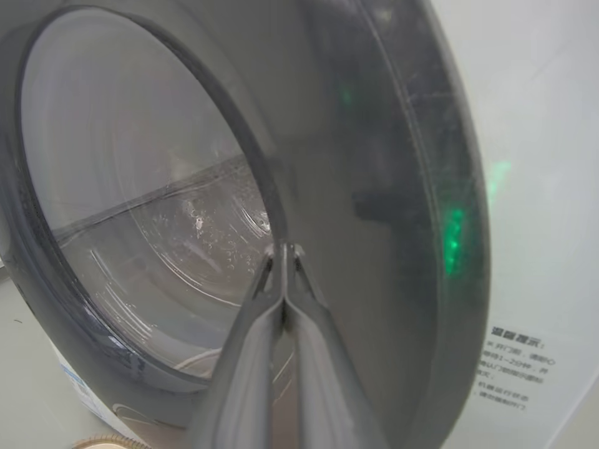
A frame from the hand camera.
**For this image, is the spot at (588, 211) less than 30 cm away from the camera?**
Yep.

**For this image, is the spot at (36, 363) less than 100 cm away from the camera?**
Yep.

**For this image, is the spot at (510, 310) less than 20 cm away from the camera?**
Yep.

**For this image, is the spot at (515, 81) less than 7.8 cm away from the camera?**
Nope.

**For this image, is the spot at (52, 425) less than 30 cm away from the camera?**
Nope.

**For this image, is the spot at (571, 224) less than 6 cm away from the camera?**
Nope.

